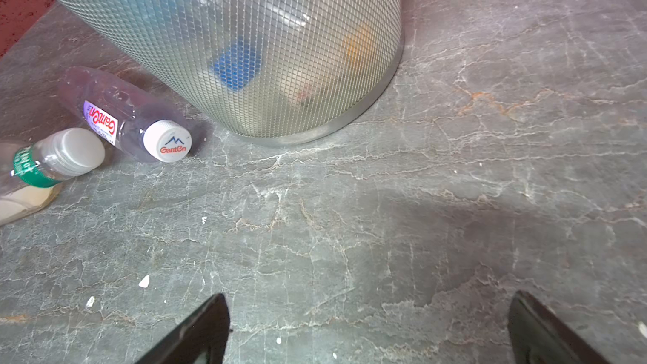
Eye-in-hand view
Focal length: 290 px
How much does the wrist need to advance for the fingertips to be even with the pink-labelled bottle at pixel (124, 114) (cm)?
17.3
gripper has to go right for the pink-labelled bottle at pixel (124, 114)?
No.
